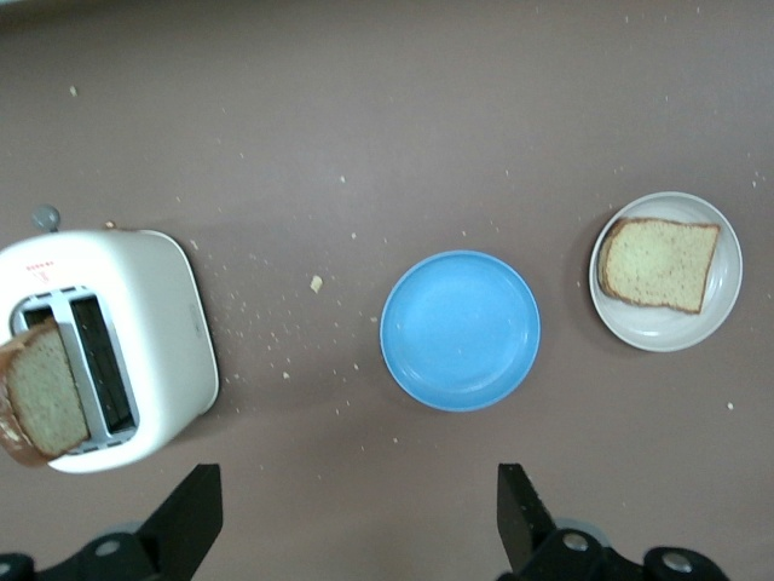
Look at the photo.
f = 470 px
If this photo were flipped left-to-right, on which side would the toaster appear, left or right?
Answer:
right
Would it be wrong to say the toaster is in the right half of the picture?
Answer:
yes
